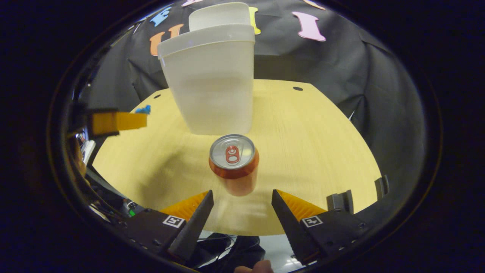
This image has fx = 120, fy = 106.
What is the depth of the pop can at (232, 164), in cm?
15.2
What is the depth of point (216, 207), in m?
0.192
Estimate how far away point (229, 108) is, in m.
0.257
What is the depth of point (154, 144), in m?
0.311
